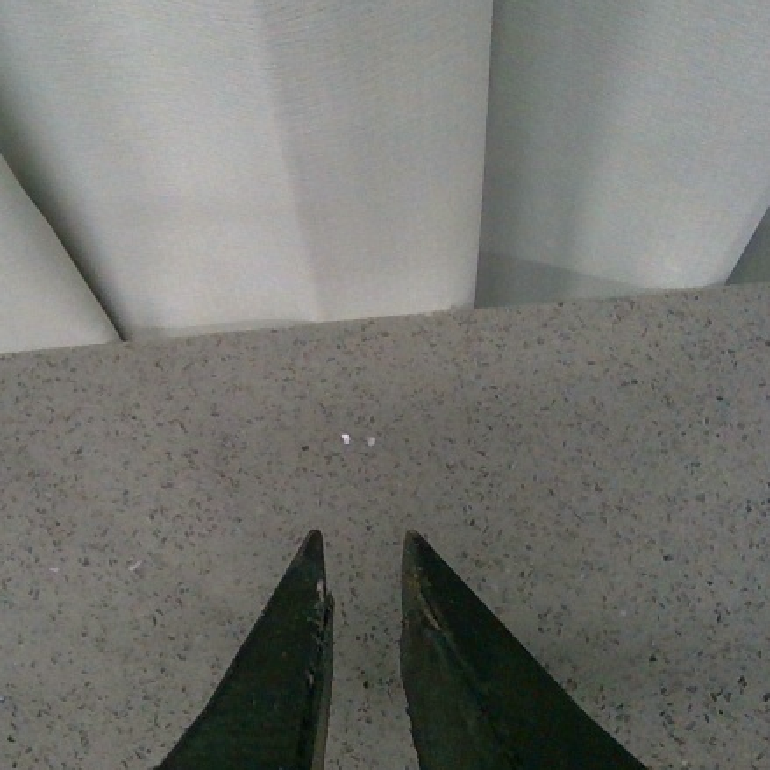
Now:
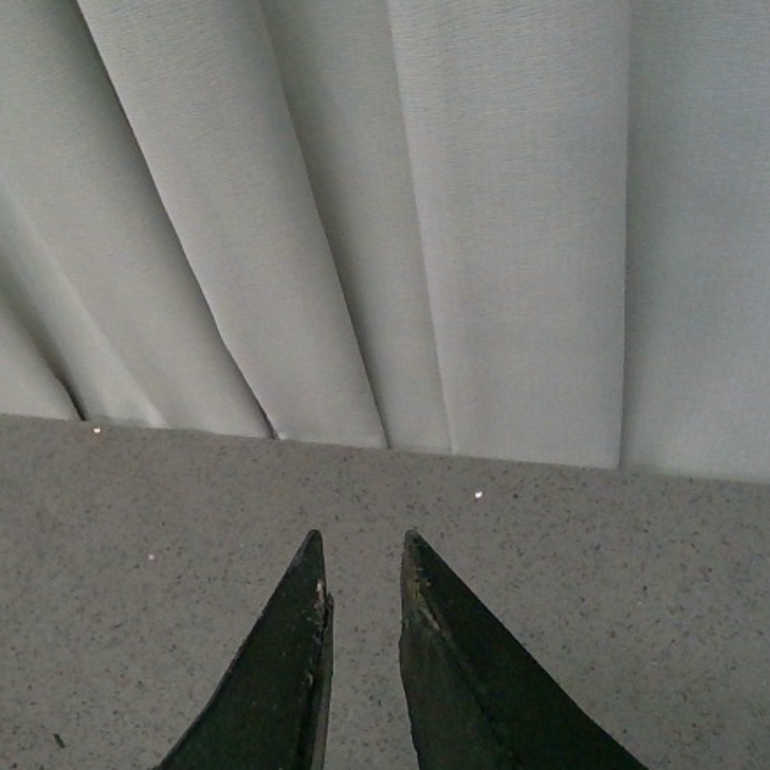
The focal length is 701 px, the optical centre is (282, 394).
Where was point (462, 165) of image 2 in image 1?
out of view
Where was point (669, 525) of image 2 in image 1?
[156, 404]
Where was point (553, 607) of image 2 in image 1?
[22, 543]
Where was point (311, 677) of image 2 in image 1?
on the gripper
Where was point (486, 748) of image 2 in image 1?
on the gripper
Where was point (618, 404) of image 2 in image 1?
[58, 266]
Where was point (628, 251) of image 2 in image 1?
out of view
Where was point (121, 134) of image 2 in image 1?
out of view
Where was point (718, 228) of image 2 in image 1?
out of view
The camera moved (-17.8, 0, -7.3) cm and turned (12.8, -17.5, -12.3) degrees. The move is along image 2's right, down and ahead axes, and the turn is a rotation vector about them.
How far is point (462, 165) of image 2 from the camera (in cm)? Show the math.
Match in image 1: out of view, so can't triangulate
Depth by eye ≈ 28.1 cm
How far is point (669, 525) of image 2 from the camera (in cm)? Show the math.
Match in image 1: (156, 404)
Lens distortion: small
With the camera's turn undone = (156, 404) rotated by (-12.8, 17.5, 12.3) degrees = (354, 558)
Parallax in x = 354 − 669 = -315 px
Pixels from centre = 354 − 282 = 72 px
Depth = (focal length × move right − pixels from centre × move ahead) ÷ parallax = (701 × (-17.8) − 72 × (-7.3)) ÷ (-315) = (-12477.8 − (-525.6)) ÷ (-315) = -11952.2 ÷ (-315) = 37.9 cm
